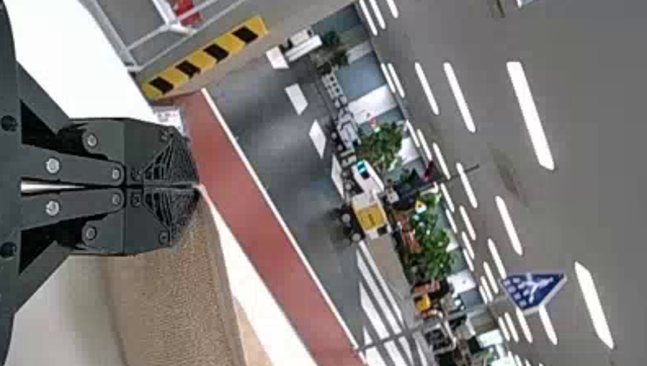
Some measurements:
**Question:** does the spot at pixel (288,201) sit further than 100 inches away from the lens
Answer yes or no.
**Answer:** yes

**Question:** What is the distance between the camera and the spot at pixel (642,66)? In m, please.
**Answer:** 2.184 meters

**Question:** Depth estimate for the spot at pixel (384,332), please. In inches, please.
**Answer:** 199.0 inches

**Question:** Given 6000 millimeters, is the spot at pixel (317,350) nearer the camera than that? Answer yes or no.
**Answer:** yes

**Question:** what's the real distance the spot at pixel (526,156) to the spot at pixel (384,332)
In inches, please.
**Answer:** 120.9 inches

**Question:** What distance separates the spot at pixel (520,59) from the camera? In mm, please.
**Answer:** 3578 millimeters

